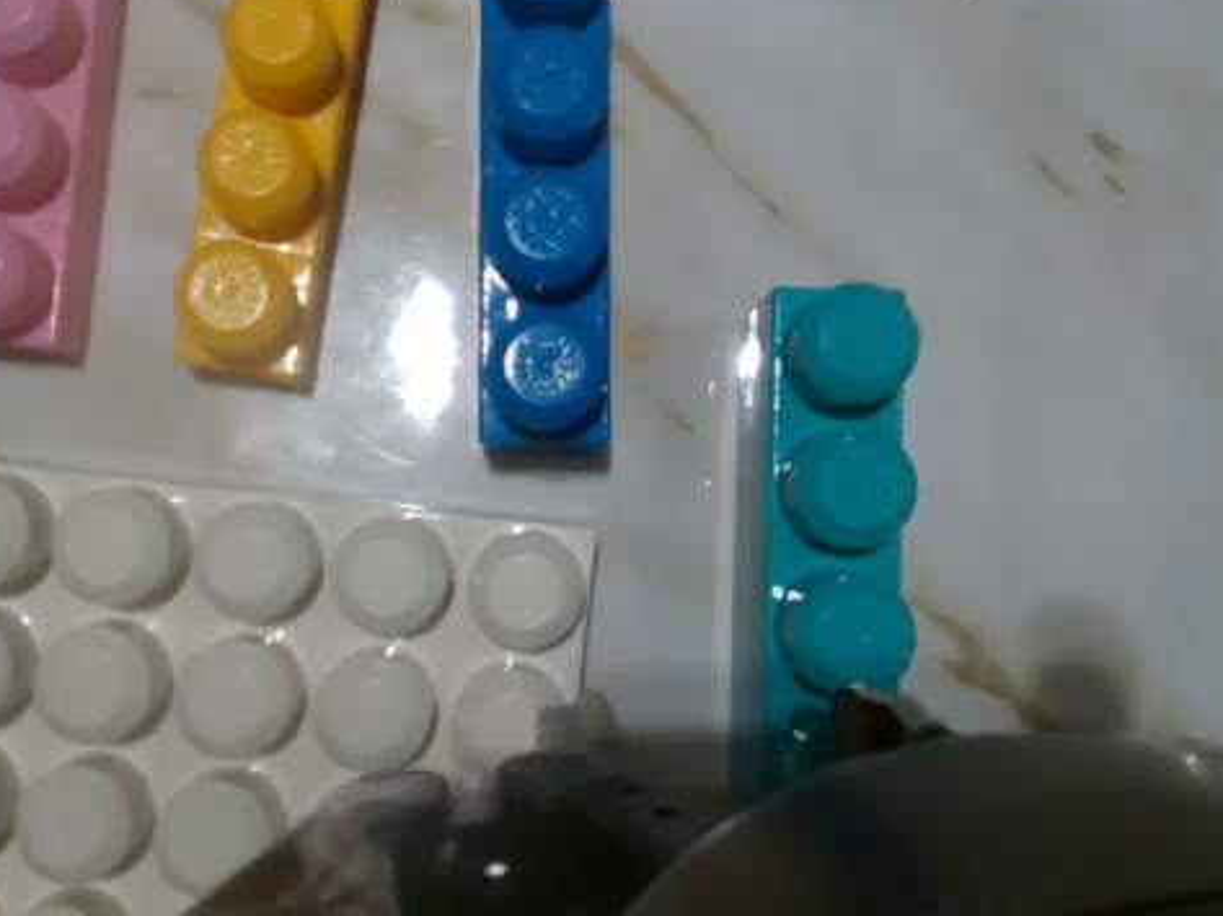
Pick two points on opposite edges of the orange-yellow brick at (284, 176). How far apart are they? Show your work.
True size ≈ 3.6 cm
Edges: (200, 162), (341, 187)
Apparent size = √((341 - 200)² + (187 - 162)²) = 143 px
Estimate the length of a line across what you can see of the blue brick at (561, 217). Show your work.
True size ≈ 2.8 cm
Edges: (482, 217), (608, 217)
Apparent size = 608 - 482 = 126 px
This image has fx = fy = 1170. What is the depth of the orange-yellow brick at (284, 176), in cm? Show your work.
Depth = focal length × true size / apparent size = 1170 × 3.6 / 143 = 29.5 cm
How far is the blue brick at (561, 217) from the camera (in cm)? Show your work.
Depth = focal length × true size / apparent size = 1170 × 2.8 / 126 = 26.0 cm
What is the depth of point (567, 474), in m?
0.310
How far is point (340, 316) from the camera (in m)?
0.312
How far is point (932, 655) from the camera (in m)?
0.308
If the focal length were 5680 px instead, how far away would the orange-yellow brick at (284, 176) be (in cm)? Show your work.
Depth = focal length × true size / apparent size = 5680 × 3.6 / 143 = 143.0 cm
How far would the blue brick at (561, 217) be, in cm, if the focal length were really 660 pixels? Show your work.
Depth = focal length × true size / apparent size = 660 × 2.8 / 126 = 14.7 cm
